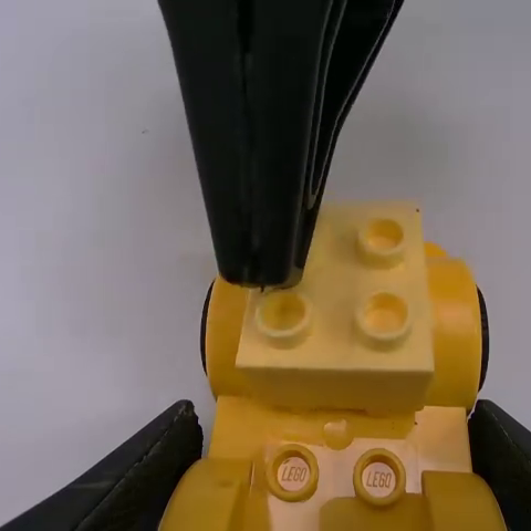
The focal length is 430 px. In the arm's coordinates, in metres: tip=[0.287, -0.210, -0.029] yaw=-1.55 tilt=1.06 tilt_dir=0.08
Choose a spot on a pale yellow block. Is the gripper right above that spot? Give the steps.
Pale yellow block: pixel (334, 371)
Where the gripper would land: (329, 426)
Offset right in the picture ≈ 0.004 m
Offset up in the picture ≈ 0.002 m
Picture right, in the arm's axes = (cos(yaw), sin(yaw)) = (cos(-1.55), sin(-1.55)) = (0.021, -1.000)
Picture up, in the arm's axes = (-sin(yaw), cos(yaw)) = (1.000, 0.021)
Move = offset right * picture right + offset up * picture up = 0.004 * (0.021, -1.000) + 0.002 * (1.000, 0.021) = (0.002, -0.004) m
Goal = tip + move = (0.287, -0.210) + (0.002, -0.004) = (0.289, -0.214) m
Length of the move = sqrt(0.002^2 + (-0.004)^2) = 0.004 m
Lined up (within 0.02 m)? 0.004 < 0.02, so yes
